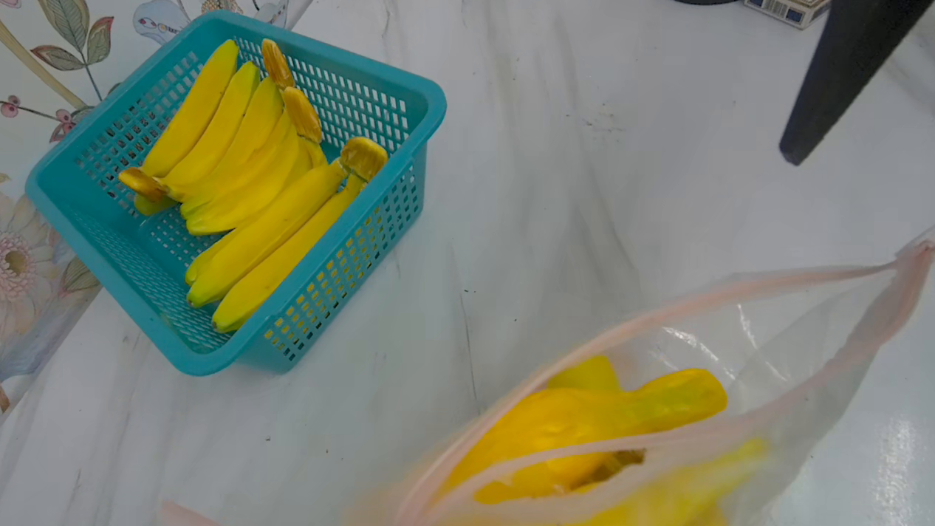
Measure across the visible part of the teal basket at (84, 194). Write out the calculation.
Real size ~ 26.1 cm
Opposite edges: (121, 306), (376, 62)
Size in the image = sqrt((376 - 121)**2 + (306 - 62)**2) = 353 px
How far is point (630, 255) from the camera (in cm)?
37.3
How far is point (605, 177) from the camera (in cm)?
41.4
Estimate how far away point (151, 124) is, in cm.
52.7
